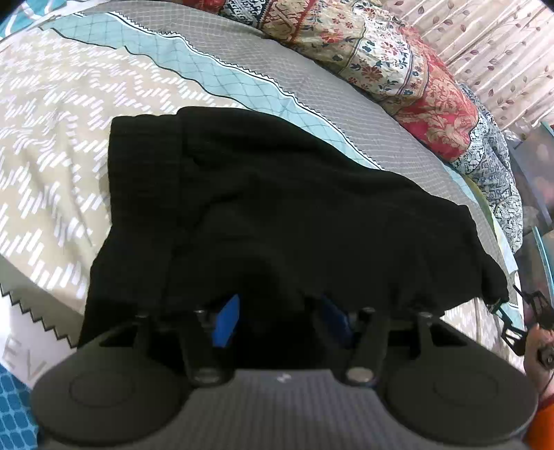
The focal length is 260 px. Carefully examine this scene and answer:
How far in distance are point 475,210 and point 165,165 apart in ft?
2.302

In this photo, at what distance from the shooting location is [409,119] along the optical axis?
1.582ft

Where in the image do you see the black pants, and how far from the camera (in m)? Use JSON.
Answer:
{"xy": [277, 207], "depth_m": 0.193}

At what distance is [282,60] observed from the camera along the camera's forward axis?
0.351 metres

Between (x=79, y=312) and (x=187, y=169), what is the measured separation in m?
0.115

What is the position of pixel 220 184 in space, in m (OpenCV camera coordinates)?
(-0.043, -0.037, 0.173)

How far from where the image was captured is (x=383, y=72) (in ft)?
1.318

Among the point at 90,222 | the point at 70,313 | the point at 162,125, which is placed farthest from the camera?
the point at 162,125

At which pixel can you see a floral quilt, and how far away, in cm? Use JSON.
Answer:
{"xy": [398, 69], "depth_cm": 39.5}

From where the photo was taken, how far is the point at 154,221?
0.141m

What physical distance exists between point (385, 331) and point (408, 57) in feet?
1.845

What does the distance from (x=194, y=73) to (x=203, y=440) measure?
0.324m

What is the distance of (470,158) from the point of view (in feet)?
1.726

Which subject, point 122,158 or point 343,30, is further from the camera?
point 343,30

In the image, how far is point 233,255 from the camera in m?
0.158

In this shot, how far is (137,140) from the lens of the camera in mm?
136

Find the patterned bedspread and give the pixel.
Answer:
(52, 145)

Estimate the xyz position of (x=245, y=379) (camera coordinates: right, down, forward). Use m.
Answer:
(-0.009, 0.035, 0.057)

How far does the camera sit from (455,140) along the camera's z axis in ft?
1.617

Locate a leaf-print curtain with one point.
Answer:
(484, 45)

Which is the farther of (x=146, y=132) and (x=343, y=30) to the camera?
(x=343, y=30)
